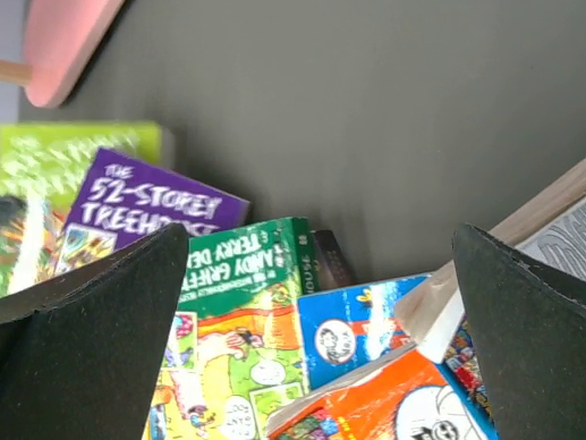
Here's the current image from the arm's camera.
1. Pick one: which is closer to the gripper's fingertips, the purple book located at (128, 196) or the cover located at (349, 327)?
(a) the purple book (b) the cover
(b)
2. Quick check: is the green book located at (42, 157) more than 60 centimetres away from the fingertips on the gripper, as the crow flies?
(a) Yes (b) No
(b)
